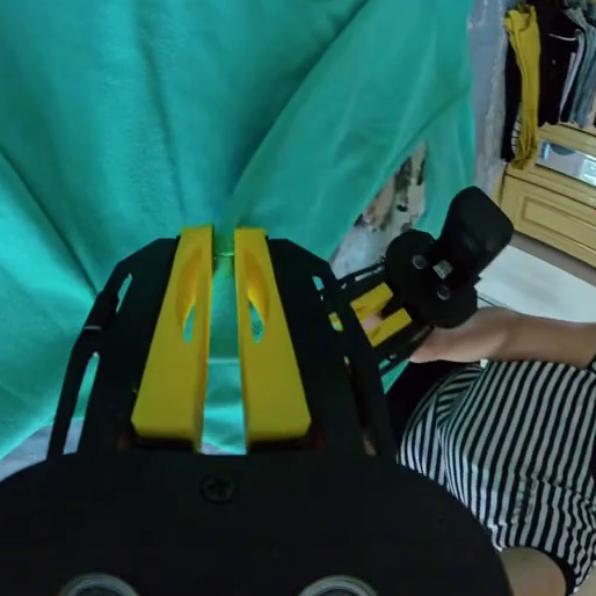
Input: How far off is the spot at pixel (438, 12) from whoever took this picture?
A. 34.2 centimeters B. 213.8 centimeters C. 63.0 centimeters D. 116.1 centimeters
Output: A
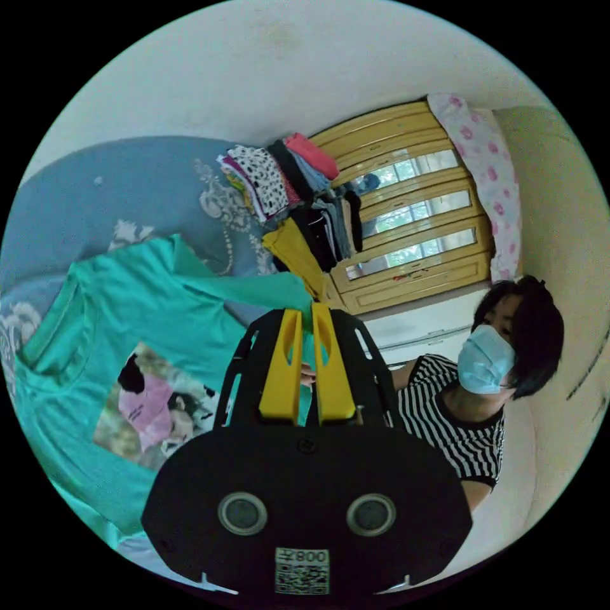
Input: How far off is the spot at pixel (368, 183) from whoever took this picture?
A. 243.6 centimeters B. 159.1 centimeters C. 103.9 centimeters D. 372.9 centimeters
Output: B
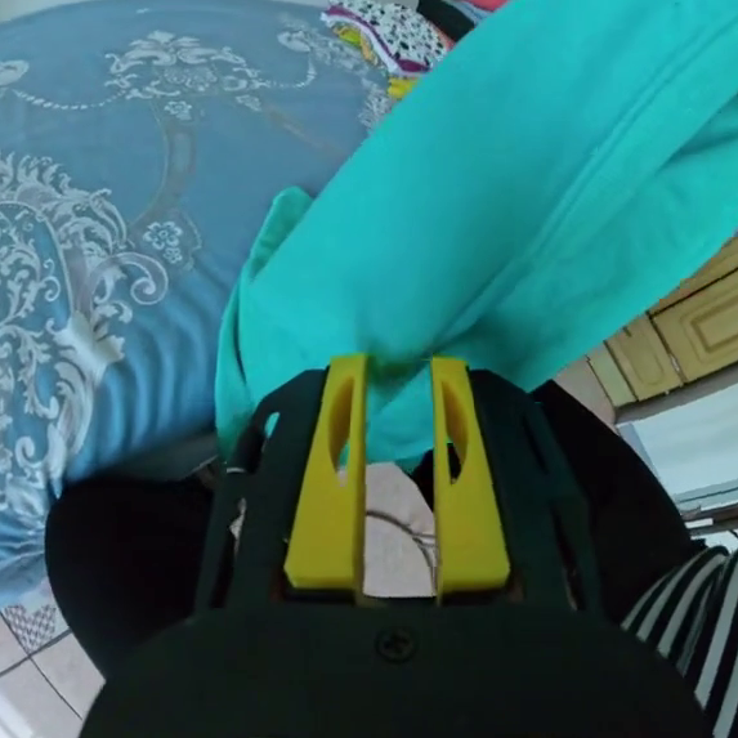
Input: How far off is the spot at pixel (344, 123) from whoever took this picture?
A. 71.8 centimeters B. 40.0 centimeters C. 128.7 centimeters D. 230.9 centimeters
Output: A
